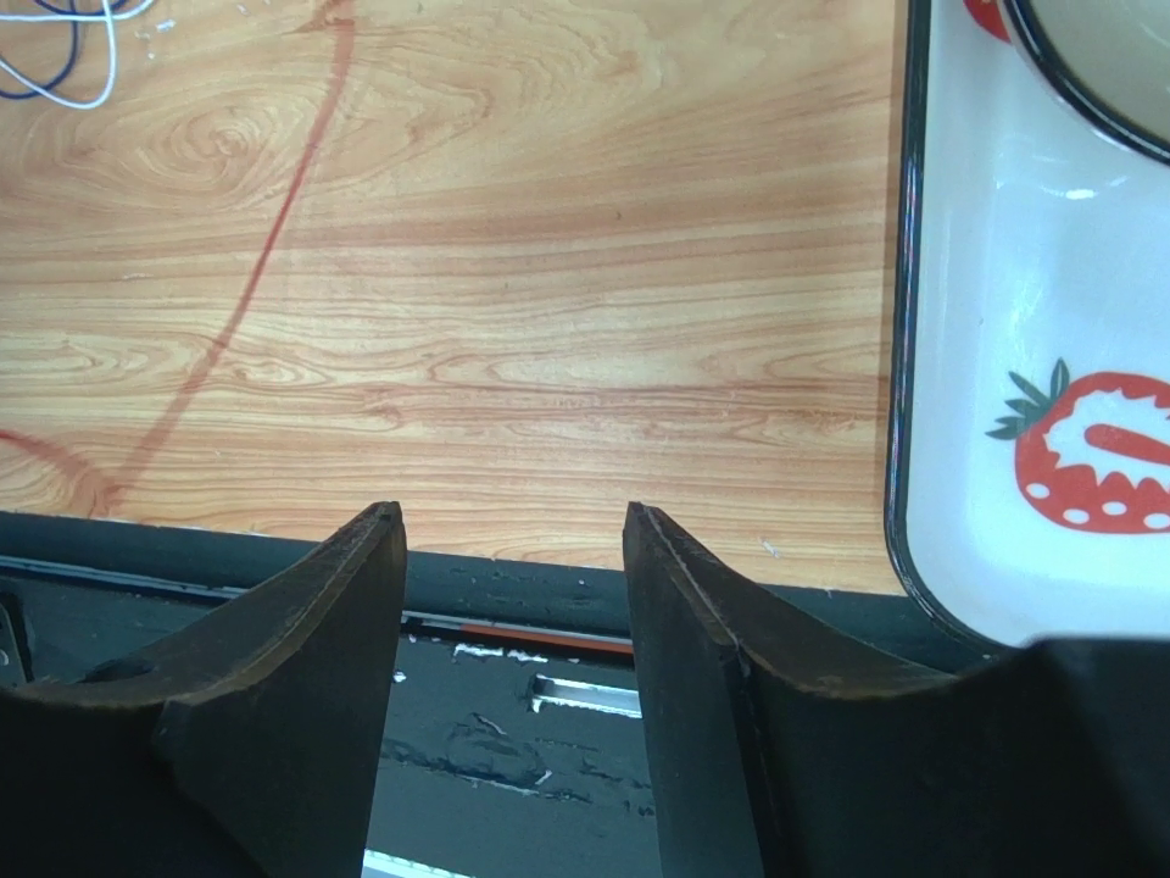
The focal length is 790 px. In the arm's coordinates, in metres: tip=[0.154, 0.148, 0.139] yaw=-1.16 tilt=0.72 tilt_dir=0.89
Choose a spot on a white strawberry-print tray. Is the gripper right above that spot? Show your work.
White strawberry-print tray: pixel (1095, 471)
Going straight down, the gripper lands at: (661, 396)
Offset right in the image: about 0.125 m
Offset up in the image: about -0.012 m
Image right, in the arm's axes = (cos(yaw), sin(yaw)) = (cos(-1.16), sin(-1.16)) = (0.399, -0.917)
Image up, in the arm's axes = (-sin(yaw), cos(yaw)) = (0.917, 0.399)
Move = offset right * image right + offset up * image up = 0.125 * (0.399, -0.917) + (-0.012) * (0.917, 0.399) = (0.039, -0.119) m
Target = tip + move = (0.154, 0.148) + (0.039, -0.119) = (0.193, 0.029) m
Length of the move = sqrt(0.039^2 + (-0.119)^2) = 0.125 m
Lined up (within 0.02 m)? 0.125 >= 0.02, so no
